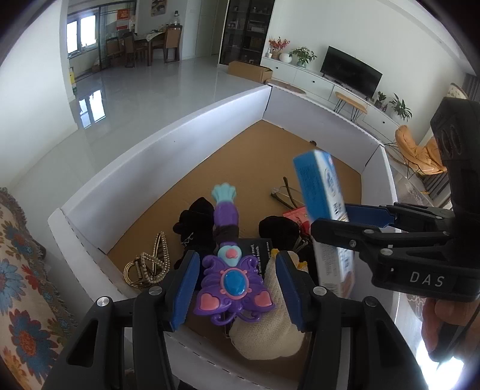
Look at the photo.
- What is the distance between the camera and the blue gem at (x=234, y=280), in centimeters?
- 11.4 centimeters
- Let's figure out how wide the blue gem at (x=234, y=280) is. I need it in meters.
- 0.015 meters
